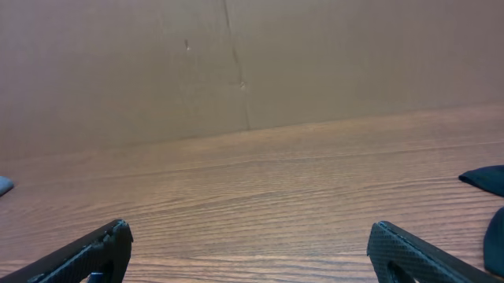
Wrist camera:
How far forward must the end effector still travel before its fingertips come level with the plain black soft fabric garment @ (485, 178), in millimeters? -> 214mm forward.
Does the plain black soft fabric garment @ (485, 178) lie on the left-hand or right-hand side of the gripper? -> The plain black soft fabric garment @ (485, 178)? right.
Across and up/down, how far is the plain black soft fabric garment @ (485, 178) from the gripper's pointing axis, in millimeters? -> Go 310mm right and 113mm down.
